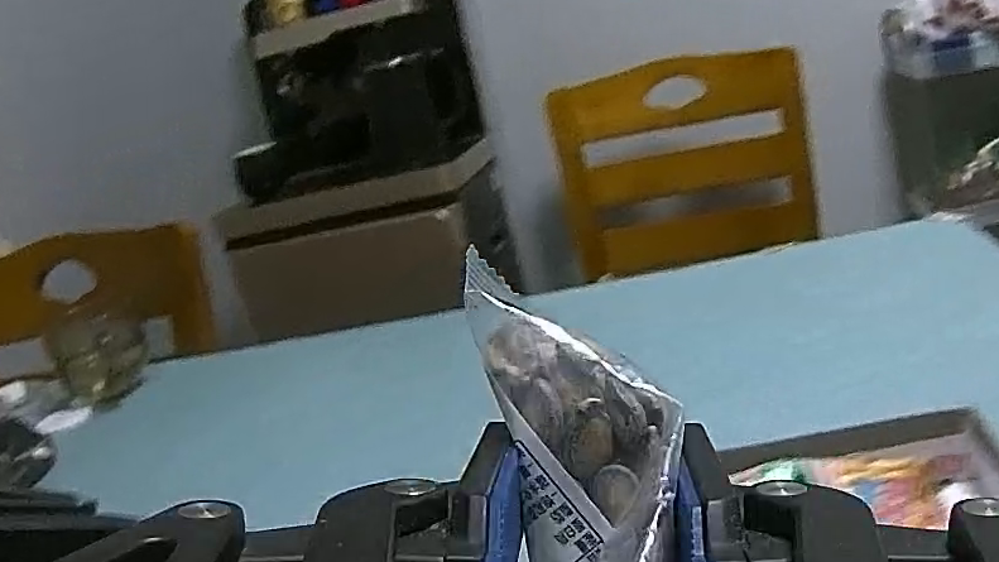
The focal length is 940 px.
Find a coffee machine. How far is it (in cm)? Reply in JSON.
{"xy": [373, 185], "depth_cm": 140.8}
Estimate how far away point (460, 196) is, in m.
1.437
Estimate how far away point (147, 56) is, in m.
1.737
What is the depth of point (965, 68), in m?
1.398
